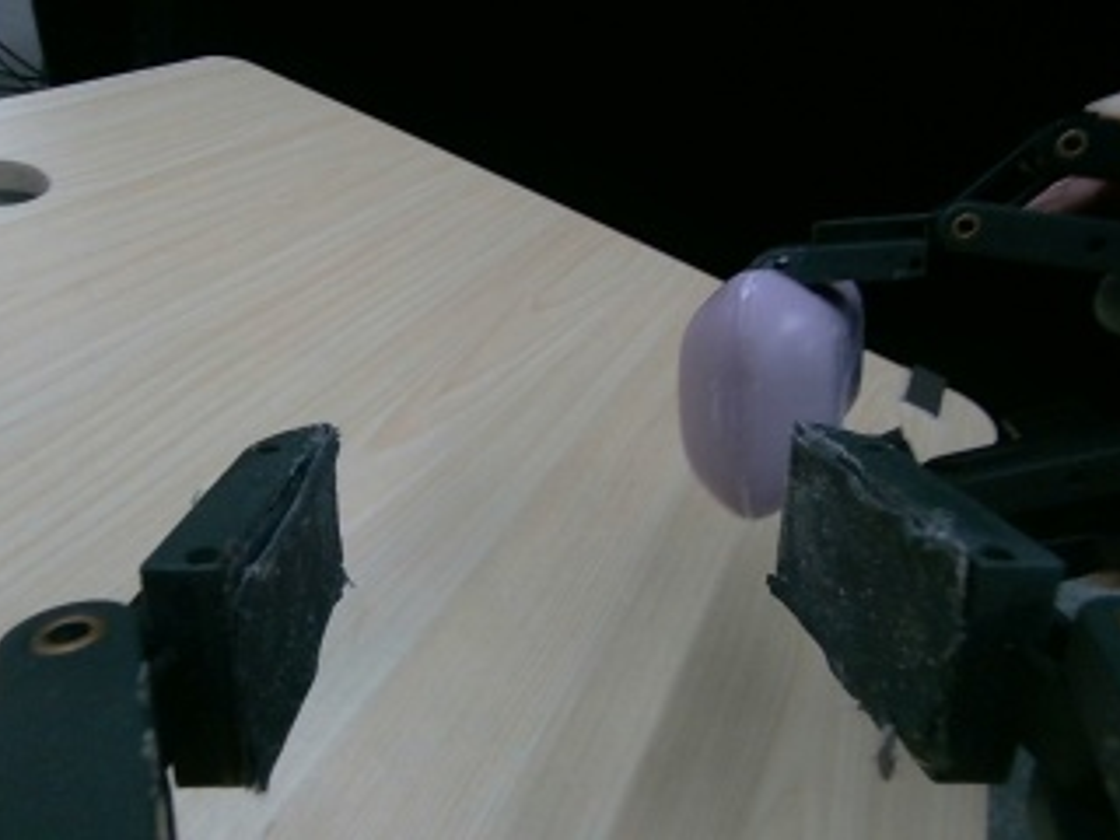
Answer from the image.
the purple soap bar maximum length = 4.9 cm.
width of the purple soap bar = 3.5 cm.
the purple soap bar distance from lens = 14.8 cm.
